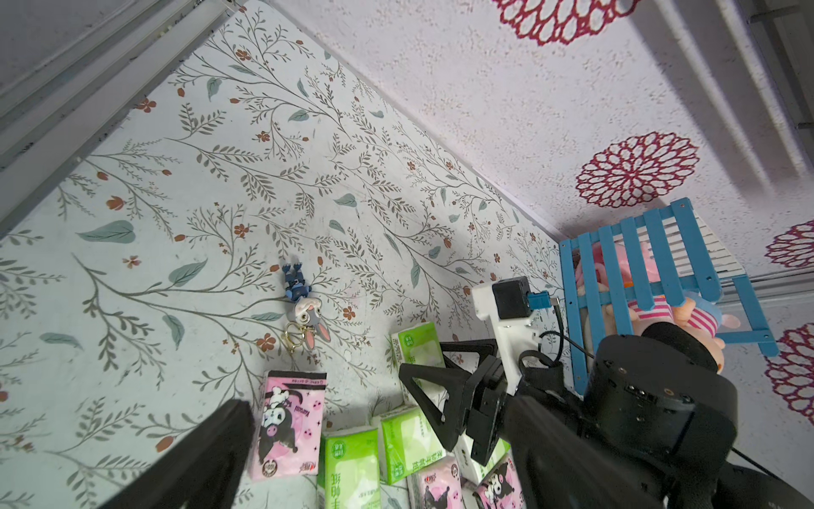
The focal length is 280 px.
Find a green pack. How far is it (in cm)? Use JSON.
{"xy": [349, 449], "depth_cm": 25.3}
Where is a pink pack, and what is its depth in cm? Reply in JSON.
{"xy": [286, 448], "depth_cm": 23.1}
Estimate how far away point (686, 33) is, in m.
0.356
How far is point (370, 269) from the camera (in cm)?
35.6
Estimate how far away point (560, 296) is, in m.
0.585
